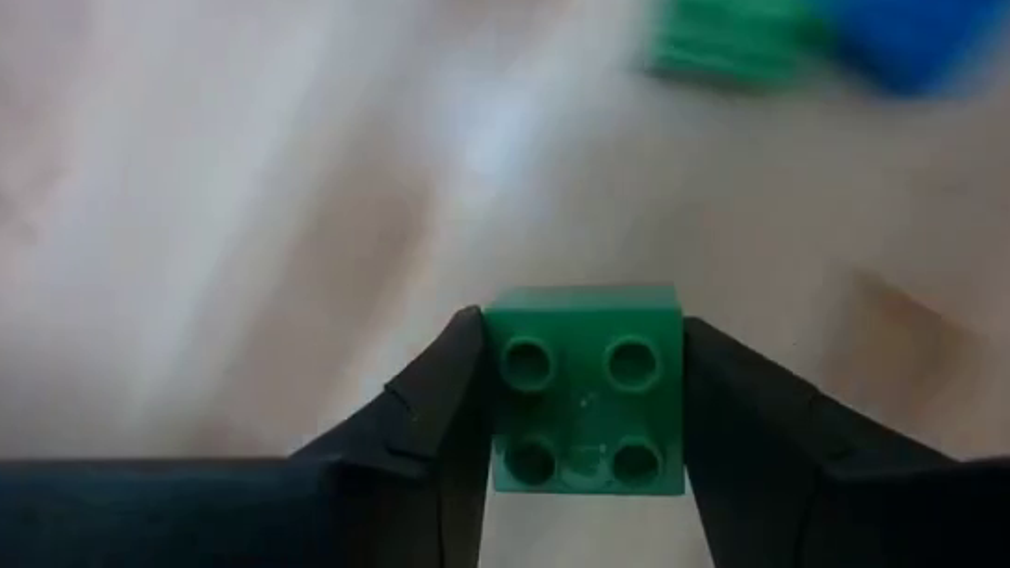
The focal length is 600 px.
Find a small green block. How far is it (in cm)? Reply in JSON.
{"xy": [585, 414], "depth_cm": 9.3}
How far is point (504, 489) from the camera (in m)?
0.095
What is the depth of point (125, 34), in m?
0.147
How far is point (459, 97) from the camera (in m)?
0.146
